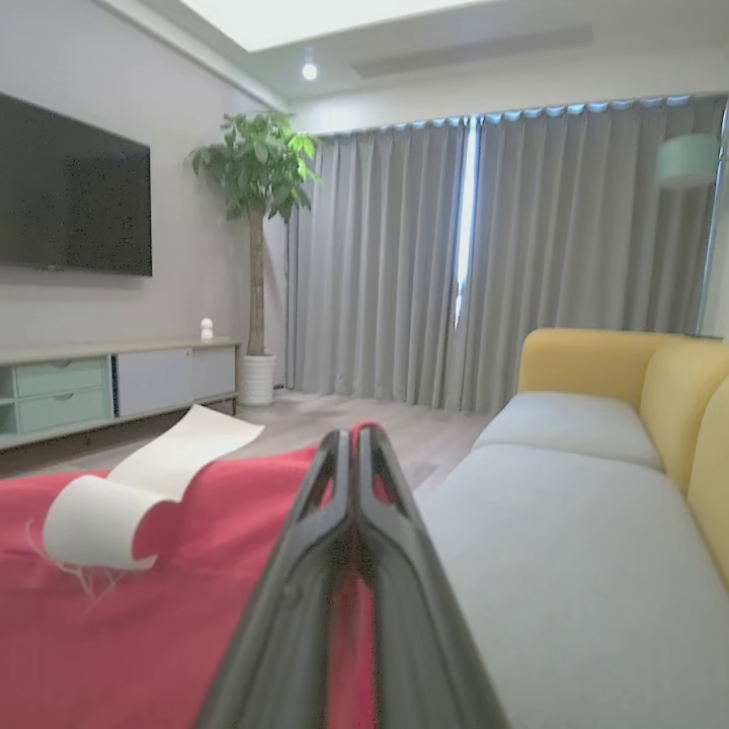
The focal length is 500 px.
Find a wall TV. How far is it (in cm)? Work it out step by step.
Pixel: (15, 172)
Edges: (9, 267), (23, 100)
Apparent size = √((23 - 9)² + (267 - 100)²) = 168 px
Actual size ≈ 71.4 cm
Distance = focal length × actual size / apparent size = 500 × 71.4 / 168 = 212.5 cm
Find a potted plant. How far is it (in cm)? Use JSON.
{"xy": [257, 172], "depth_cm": 315.2}
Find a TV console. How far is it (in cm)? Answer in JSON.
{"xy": [5, 399], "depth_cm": 195.3}
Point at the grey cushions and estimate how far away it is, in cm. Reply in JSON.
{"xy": [591, 566], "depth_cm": 77.5}
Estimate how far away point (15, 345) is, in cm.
227.0
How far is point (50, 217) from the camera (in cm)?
224.5
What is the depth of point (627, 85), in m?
2.917
